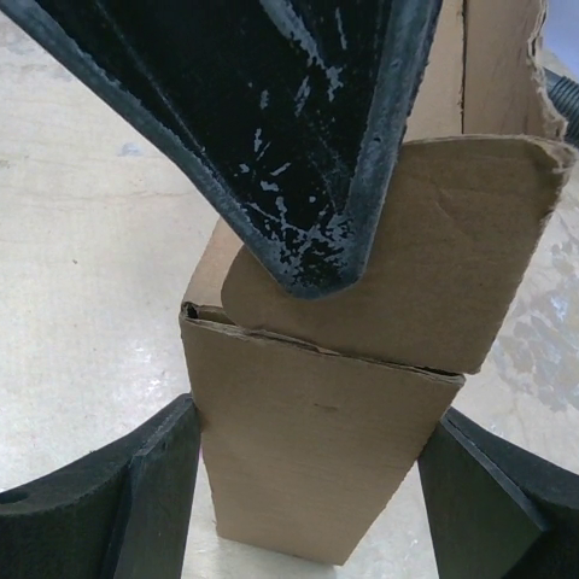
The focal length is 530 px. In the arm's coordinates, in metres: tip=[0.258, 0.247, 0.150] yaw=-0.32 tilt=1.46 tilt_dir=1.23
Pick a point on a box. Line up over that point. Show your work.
Box: at (327, 380)
Where the gripper would land: (255, 517)
Gap right in the picture ≈ -0.004 m
Gap up in the picture ≈ -0.015 m, ignoring height (the point only appears above the landing spot because of the viewpoint)
Picture right, in the arm's axes = (cos(yaw), sin(yaw)) = (cos(-0.32), sin(-0.32)) = (0.949, -0.315)
Picture up, in the arm's axes = (-sin(yaw), cos(yaw)) = (0.315, 0.949)
Move = gap right × picture right + gap up × picture up = -0.004 × (0.949, -0.315) + (-0.015) × (0.315, 0.949) = (-0.009, -0.013) m
New position = tip + move = (0.258, 0.247) + (-0.009, -0.013) = (0.249, 0.234) m
Distance to move = √((-0.009)² + (-0.013)²) = 0.016 m
Lined up to begin with (within 0.02 m)? 0.016 < 0.02, so yes
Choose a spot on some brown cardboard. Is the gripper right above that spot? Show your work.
Brown cardboard: at (475, 186)
Where the gripper would land: (255, 517)
Gap right in the picture ≈ 0.007 m
Gap up in the picture ≈ -0.011 m, ignoring height (the point only appears above the landing spot because of the viewpoint)
Picture right, in the arm's axes = (cos(yaw), sin(yaw)) = (cos(-0.32), sin(-0.32)) = (0.949, -0.315)
Picture up, in the arm's axes = (-sin(yaw), cos(yaw)) = (0.315, 0.949)
Move = gap right × picture right + gap up × picture up = 0.007 × (0.949, -0.315) + (-0.011) × (0.315, 0.949) = (0.003, -0.013) m
New position = tip + move = (0.258, 0.247) + (0.003, -0.013) = (0.261, 0.234) m
Distance to move = √(0.003² + (-0.013)²) = 0.013 m
Lined up (within 0.02 m)? 0.013 < 0.02, so yes
